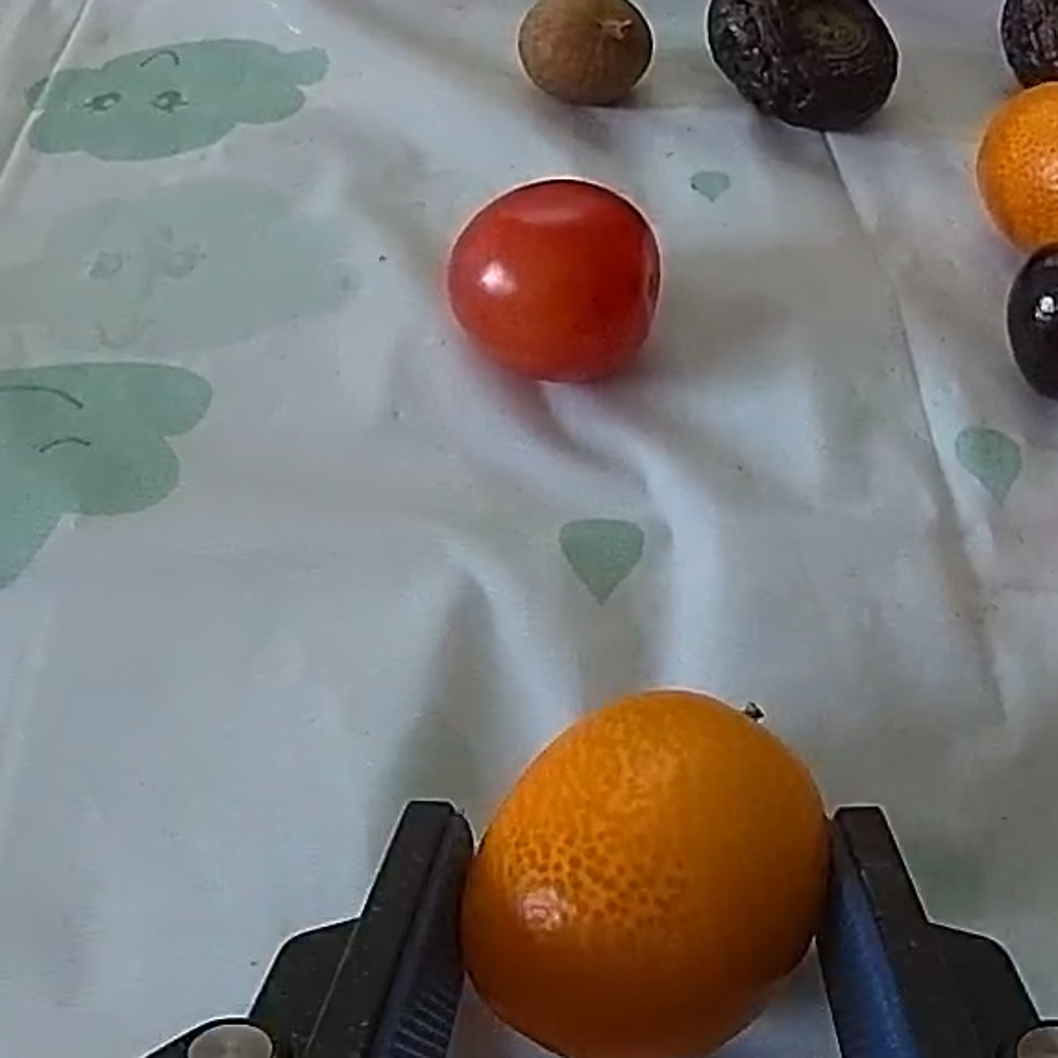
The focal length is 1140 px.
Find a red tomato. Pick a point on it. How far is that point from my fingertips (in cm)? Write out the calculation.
Where the fingertips would meet: at (640, 835), depth ≈ 13.1 cm
Red tomato: at (555, 269), depth ≈ 15.6 cm
Forward = object depth - fingertip depth = 15.6 - 13.1 = 2.5 cm
Right of the fingertips ≈ -1.2 cm
Down from the fingertips ≈ -7.3 cm
Straight-line distance = √(forward² + right² + down²) = √(2.5² + (-1.2)² + (-7.3)²) = 7.8 cm
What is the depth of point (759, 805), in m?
0.108
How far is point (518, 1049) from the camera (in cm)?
11.9
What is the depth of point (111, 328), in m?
0.173
